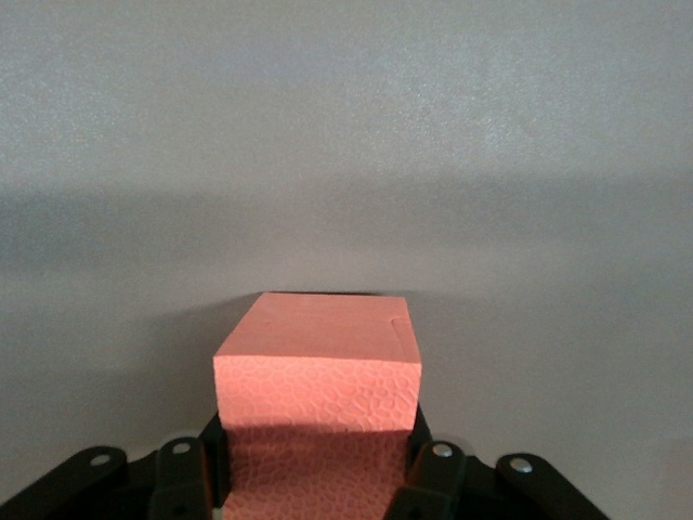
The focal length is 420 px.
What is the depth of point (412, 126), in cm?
17.1
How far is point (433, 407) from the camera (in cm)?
20.6
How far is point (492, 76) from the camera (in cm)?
17.2
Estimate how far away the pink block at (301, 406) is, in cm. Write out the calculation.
Actual size ≈ 5.7 cm
Edges: (219, 407), (416, 405)
Size in pixels = √((416 − 219)² + (407 − 405)²) = 197 px
Depth = focal length × actual size / size in pixels = 420 × 5.7 / 197 = 12.2 cm
